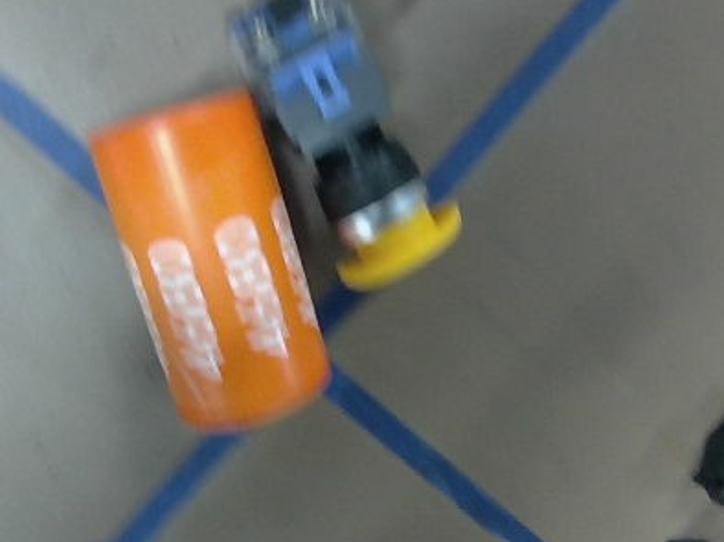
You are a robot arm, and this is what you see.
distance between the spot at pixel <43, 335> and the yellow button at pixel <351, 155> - 11.0 cm
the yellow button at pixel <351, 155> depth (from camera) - 23.2 cm
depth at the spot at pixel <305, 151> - 22.7 cm
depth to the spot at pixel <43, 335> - 25.6 cm
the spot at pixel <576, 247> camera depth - 28.6 cm
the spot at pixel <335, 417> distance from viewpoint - 28.2 cm
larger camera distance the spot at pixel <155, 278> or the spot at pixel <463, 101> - the spot at pixel <463, 101>
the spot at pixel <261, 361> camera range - 22.8 cm
